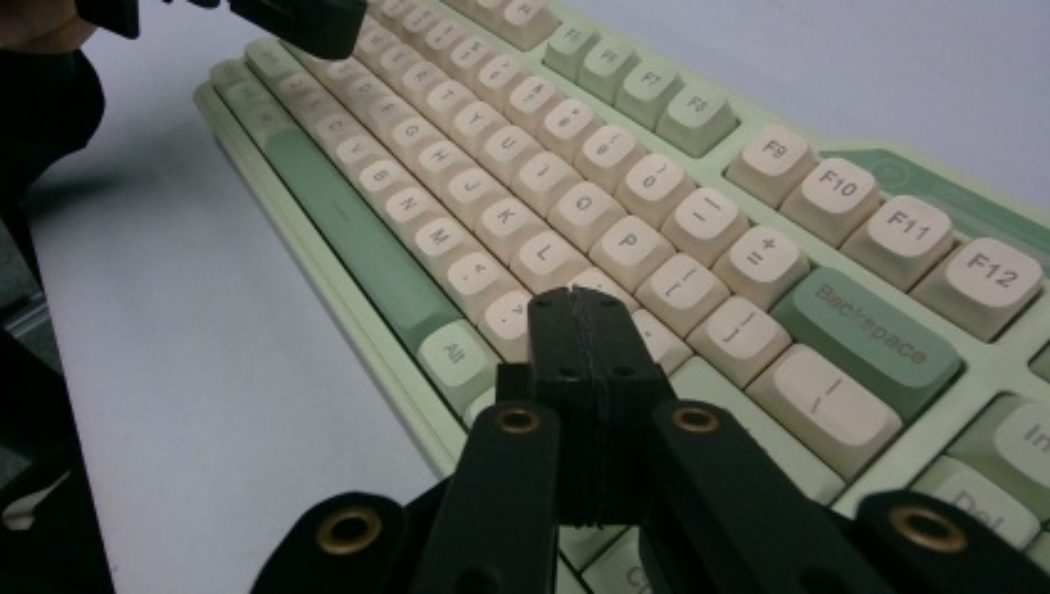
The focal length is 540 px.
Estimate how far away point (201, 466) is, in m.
0.170
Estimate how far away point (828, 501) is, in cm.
11.0
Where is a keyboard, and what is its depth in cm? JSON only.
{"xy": [521, 186], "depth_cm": 17.0}
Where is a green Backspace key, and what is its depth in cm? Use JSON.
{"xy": [872, 327], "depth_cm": 11.9}
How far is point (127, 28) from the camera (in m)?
0.179
